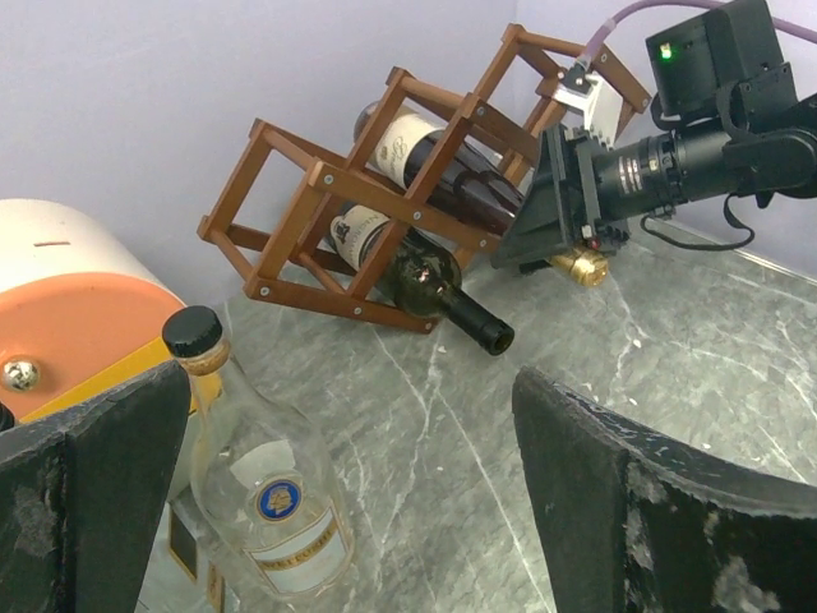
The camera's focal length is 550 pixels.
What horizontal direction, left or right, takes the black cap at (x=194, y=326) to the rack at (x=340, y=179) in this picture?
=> right
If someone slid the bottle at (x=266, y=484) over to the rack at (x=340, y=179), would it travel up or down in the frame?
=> up
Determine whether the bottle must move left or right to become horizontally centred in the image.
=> right
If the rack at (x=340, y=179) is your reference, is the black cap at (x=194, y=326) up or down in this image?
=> down
